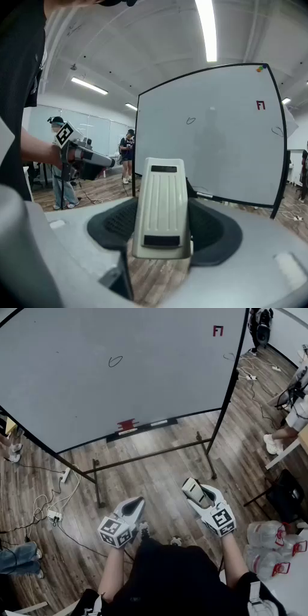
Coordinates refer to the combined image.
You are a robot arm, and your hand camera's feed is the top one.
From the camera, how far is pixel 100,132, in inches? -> Roughly 156 inches from the viewpoint.
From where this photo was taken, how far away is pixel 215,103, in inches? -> Approximately 19 inches.
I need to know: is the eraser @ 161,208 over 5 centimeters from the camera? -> Yep
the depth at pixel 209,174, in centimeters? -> I'd say 52 centimeters.
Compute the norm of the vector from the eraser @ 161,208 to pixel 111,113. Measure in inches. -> Around 207 inches, point to point.
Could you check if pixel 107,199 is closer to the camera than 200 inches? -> Yep
